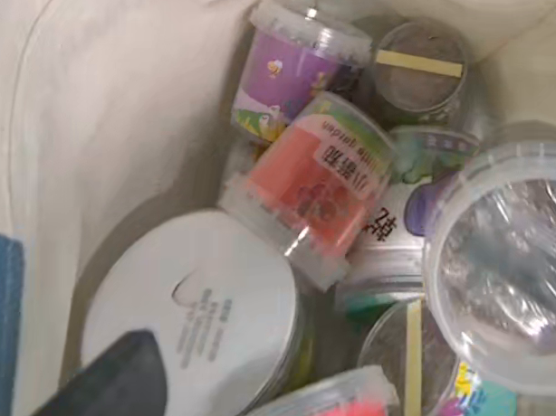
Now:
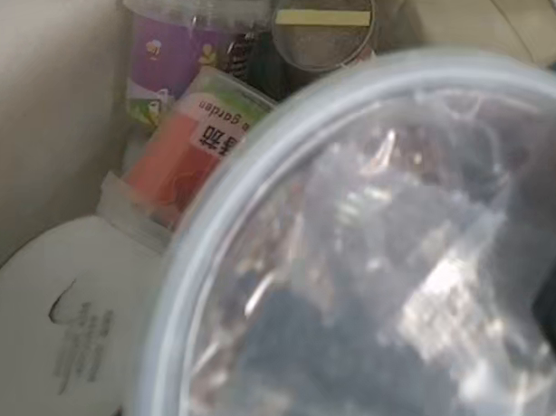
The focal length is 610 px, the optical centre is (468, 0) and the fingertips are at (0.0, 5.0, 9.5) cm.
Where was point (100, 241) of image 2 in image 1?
[224, 234]
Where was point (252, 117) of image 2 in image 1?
[367, 144]
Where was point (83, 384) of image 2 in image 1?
[203, 362]
